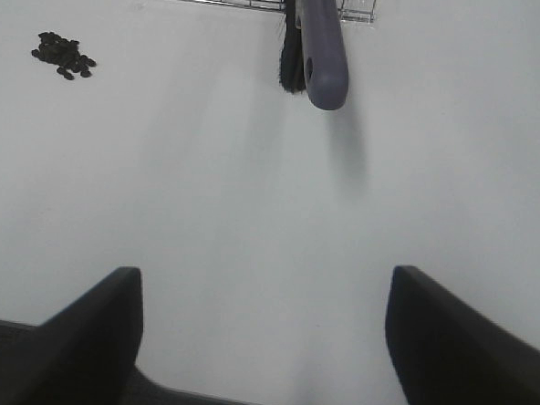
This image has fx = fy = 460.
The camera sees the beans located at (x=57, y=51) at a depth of 19.0 inches.
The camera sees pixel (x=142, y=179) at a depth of 16.2 inches.
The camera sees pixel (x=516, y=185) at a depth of 16.8 inches.
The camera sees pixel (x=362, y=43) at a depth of 20.5 inches.
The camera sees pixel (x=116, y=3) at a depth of 21.1 inches.
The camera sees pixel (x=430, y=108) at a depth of 18.6 inches.
